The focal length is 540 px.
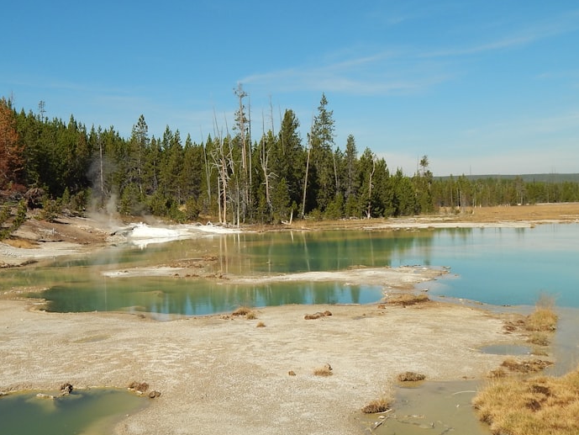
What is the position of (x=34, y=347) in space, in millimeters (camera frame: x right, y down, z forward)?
(-7660, 3914, 15677)

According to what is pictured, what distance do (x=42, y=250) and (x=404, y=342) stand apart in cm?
3977

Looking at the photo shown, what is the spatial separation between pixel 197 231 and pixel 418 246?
31.3 metres

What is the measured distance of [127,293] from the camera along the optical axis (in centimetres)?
2707

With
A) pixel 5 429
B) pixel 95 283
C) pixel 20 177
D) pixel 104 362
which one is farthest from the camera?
pixel 20 177

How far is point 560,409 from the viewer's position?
1063 cm

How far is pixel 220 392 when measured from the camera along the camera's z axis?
12.1 metres

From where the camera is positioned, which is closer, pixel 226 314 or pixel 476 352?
pixel 476 352

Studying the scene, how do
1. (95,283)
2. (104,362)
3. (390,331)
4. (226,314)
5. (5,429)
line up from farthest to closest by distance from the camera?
1. (95,283)
2. (226,314)
3. (390,331)
4. (104,362)
5. (5,429)

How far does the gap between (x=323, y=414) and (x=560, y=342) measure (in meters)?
9.52

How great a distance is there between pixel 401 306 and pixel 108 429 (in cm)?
1484

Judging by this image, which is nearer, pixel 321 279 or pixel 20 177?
pixel 321 279

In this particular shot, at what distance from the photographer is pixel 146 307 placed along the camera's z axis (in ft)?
76.9

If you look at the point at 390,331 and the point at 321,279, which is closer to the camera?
the point at 390,331

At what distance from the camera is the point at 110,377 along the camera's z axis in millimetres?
13251

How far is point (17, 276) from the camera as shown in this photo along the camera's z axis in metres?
33.0

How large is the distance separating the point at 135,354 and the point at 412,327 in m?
9.11

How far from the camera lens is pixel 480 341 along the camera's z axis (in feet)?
55.8

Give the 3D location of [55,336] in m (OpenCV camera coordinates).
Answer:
(-7.64, 3.90, 17.09)

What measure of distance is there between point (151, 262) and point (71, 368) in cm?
2695

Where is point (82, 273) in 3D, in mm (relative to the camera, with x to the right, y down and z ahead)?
(-13516, 3694, 34330)

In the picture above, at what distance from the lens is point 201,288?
95.2ft

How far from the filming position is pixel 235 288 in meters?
29.1
